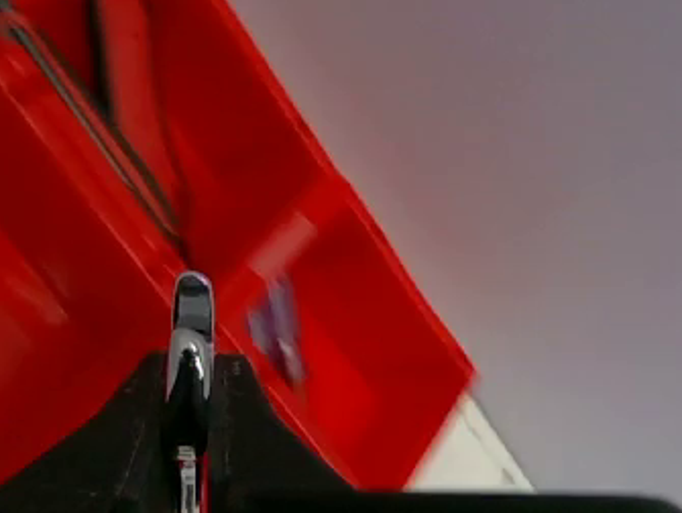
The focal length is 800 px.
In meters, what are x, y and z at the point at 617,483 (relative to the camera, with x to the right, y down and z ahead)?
(0.186, 0.155, 0.564)

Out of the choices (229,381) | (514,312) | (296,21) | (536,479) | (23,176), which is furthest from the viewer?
(536,479)

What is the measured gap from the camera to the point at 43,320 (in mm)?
359

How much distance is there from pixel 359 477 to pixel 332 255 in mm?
129

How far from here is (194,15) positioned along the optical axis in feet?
1.25

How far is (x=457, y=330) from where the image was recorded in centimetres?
54.3

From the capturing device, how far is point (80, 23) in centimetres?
36.9

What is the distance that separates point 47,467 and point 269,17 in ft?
1.31

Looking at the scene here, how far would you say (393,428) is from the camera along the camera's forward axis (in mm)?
483

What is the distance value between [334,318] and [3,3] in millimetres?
254

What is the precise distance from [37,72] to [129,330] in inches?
4.60

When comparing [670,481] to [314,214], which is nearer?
[314,214]

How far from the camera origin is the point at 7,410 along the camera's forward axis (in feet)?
1.10

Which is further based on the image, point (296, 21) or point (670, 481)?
point (670, 481)

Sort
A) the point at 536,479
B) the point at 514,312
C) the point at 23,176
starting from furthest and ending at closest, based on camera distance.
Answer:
the point at 536,479 → the point at 514,312 → the point at 23,176

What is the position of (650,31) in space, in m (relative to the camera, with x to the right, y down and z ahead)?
(0.133, -0.097, 0.369)

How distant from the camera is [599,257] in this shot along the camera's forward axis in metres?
0.46

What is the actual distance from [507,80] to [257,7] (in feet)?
0.48

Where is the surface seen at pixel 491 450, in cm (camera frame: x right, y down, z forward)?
(10.6, 13.9, 58.4)

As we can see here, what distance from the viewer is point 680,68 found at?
0.37m

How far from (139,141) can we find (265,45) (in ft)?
0.41

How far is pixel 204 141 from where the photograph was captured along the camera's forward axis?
16.90 inches

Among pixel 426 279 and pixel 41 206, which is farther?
pixel 426 279
